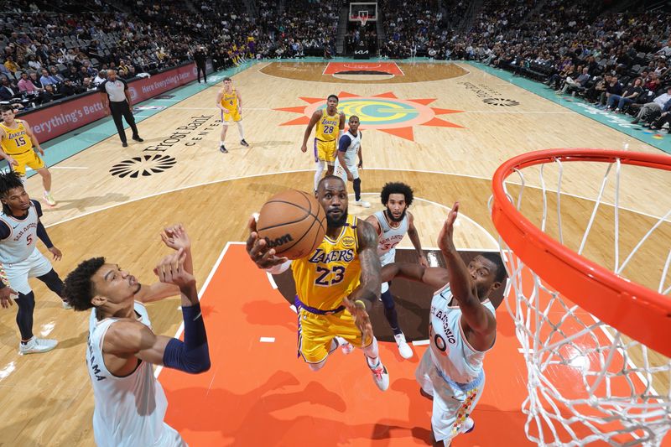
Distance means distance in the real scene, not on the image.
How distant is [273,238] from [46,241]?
3208 millimetres

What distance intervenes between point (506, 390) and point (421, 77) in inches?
735

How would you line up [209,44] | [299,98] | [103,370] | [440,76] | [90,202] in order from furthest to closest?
[209,44] > [440,76] > [299,98] > [90,202] > [103,370]

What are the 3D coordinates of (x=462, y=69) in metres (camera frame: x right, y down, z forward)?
(7.43, -9.02, 22.55)

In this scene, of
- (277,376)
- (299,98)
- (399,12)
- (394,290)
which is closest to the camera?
(277,376)

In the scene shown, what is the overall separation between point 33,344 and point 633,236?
8.16 metres

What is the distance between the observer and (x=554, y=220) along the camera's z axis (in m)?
6.50

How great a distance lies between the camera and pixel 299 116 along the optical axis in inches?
503

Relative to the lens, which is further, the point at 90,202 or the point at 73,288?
the point at 90,202

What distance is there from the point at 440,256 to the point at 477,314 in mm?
3574

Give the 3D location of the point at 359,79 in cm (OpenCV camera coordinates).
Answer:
(120, -726, 1942)

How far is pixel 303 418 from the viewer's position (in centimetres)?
333

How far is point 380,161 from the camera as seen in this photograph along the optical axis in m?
9.06

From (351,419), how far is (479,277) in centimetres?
180

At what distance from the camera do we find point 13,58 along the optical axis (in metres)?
14.2

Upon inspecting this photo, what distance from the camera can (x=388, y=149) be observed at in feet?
32.1

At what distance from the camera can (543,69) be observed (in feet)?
62.4

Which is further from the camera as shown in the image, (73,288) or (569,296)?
(73,288)

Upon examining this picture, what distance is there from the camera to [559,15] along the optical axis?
26.2 meters

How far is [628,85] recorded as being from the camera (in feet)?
44.6

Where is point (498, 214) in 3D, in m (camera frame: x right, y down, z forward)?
(0.89, -0.05, 2.11)

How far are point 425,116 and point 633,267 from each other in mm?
8735

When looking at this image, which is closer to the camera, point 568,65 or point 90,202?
point 90,202
